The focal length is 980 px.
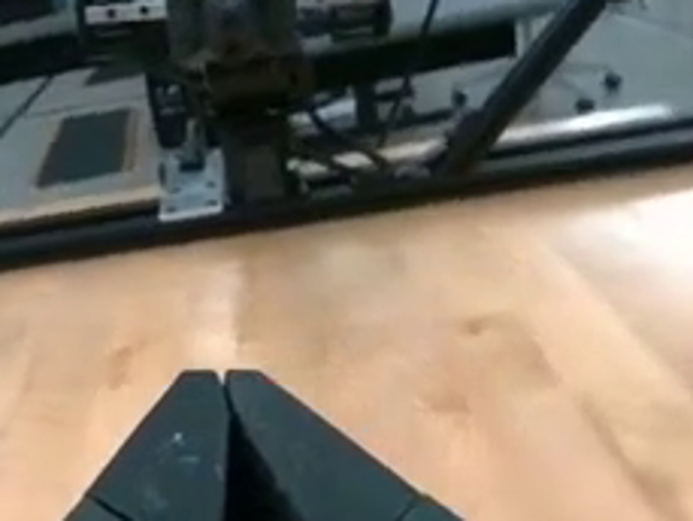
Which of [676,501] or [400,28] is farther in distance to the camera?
[400,28]

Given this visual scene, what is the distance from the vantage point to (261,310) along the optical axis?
0.608 meters

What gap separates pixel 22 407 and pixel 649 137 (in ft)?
1.663

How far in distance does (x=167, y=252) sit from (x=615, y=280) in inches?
12.31

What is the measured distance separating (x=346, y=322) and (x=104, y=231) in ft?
0.827

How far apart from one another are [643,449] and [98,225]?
46.1 centimetres

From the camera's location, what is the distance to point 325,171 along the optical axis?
2.609 feet

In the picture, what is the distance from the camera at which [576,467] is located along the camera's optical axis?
1.393 feet

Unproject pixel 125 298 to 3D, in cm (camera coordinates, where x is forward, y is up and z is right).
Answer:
(65.5, -2.6, -15.0)

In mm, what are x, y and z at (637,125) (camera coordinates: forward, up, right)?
(810, 103, 214)

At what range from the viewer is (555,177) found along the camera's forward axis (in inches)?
30.02

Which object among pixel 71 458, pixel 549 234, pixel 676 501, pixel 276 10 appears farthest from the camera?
pixel 549 234

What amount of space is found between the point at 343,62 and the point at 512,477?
749 millimetres

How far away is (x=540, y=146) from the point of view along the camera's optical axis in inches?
31.07

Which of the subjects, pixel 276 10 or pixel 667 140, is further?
pixel 667 140

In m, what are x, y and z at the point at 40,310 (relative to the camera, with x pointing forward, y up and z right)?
(0.649, -0.034, -0.209)

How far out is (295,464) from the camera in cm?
8.3

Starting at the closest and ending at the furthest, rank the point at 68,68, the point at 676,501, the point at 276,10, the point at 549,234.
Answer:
the point at 676,501 → the point at 276,10 → the point at 549,234 → the point at 68,68

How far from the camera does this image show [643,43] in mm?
3868

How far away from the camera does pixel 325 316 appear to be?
1.946ft

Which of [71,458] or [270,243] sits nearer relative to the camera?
[71,458]

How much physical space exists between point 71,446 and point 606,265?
32.8 cm

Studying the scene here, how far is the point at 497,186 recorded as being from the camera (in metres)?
0.759
